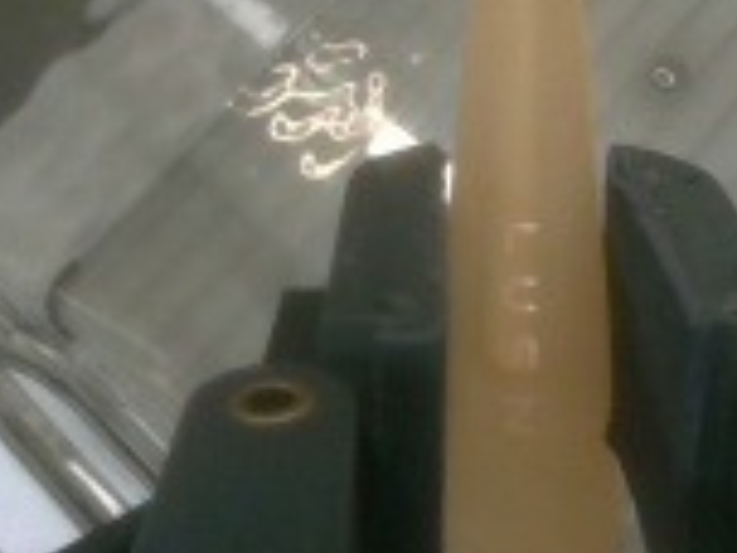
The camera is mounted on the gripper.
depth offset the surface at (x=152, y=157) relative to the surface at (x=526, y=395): 15.1 centimetres
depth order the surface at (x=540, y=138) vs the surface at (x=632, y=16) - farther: the surface at (x=632, y=16)
